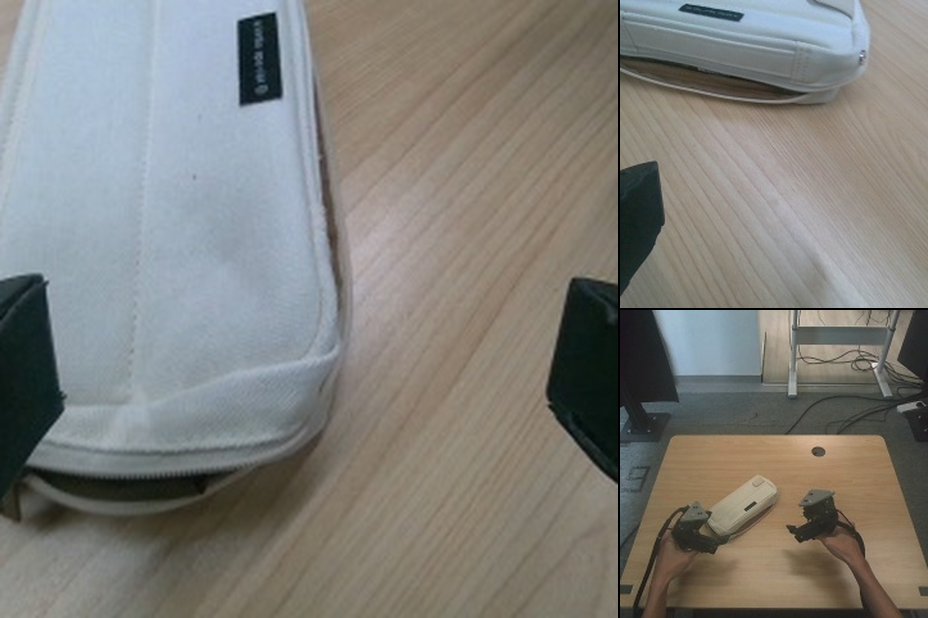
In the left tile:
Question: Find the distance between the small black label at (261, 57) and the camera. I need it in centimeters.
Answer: about 16.5 centimeters

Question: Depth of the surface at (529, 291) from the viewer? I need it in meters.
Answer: about 0.198 meters

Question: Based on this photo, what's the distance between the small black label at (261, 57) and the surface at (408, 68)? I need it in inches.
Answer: about 4.4 inches

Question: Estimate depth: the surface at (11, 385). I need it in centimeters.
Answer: about 8.0 centimeters

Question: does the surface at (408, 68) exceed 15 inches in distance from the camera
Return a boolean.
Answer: false

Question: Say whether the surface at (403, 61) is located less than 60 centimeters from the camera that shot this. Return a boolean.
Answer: true

